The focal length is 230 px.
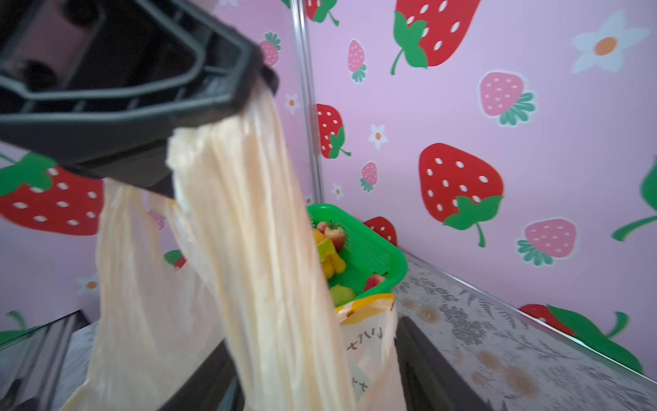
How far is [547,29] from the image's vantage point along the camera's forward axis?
12.85 inches

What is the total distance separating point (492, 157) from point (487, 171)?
0.03m

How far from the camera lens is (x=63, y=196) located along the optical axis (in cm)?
49.7

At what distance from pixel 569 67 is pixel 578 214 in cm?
20.3

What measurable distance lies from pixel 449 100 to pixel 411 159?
0.14 metres

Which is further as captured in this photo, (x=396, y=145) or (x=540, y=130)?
(x=396, y=145)

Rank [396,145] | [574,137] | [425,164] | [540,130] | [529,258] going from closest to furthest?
[574,137], [540,130], [529,258], [425,164], [396,145]

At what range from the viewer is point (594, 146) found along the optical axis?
0.32 meters

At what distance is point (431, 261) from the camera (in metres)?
0.59

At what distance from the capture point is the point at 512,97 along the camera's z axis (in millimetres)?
378

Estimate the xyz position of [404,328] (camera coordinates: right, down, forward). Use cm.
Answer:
(2.9, 4.4, 8.4)

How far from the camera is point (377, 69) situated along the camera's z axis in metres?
0.56

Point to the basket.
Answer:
(376, 245)

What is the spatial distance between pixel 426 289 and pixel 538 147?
0.32 m

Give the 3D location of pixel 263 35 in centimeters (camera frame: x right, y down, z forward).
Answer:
(-17.7, -44.7, 66.5)

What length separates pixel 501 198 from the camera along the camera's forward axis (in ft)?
1.41

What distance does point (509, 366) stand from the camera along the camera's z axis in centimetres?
35.6

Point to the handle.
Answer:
[256, 213]

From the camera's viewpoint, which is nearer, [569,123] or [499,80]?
[569,123]
